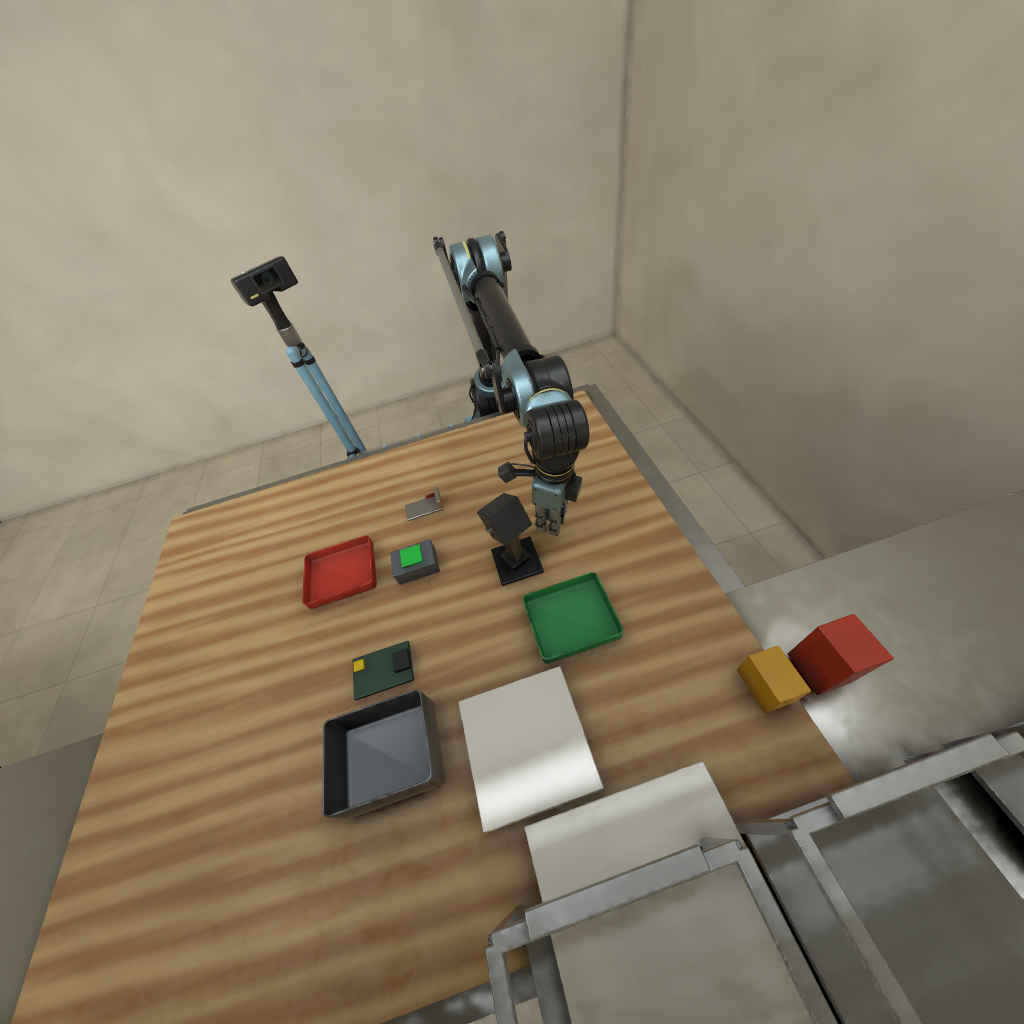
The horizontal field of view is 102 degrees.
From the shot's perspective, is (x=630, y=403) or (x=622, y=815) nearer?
(x=622, y=815)

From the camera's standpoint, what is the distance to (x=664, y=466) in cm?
214.5

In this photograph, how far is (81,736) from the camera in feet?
5.708

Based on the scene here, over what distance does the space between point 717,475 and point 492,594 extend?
5.483 ft

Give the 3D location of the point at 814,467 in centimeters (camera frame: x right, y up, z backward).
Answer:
(118.4, 17.4, -160.6)

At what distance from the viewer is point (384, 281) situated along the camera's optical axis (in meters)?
2.304

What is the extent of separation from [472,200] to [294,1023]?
2.785 metres

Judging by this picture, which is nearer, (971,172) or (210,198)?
(971,172)

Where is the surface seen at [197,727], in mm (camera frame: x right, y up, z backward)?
(-574, -393, -749)

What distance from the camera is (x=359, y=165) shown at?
191.9cm

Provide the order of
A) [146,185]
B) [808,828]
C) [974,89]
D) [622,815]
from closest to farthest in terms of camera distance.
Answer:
[808,828], [622,815], [974,89], [146,185]

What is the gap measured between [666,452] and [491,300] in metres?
1.659

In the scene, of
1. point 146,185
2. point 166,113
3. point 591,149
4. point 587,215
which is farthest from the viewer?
point 587,215

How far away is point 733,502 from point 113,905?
220.9 cm

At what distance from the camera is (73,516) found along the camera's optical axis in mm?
2645

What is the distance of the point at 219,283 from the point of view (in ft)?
6.899

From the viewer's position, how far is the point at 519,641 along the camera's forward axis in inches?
29.68

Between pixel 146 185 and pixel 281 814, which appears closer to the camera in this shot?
pixel 281 814

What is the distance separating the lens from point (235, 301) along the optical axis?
7.150 ft

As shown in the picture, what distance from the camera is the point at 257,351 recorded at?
94.11 inches

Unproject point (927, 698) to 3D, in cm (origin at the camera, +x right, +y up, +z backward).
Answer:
(63.4, -28.4, -62.6)

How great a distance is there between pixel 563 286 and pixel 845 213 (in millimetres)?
1642

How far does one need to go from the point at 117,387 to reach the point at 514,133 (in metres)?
2.539
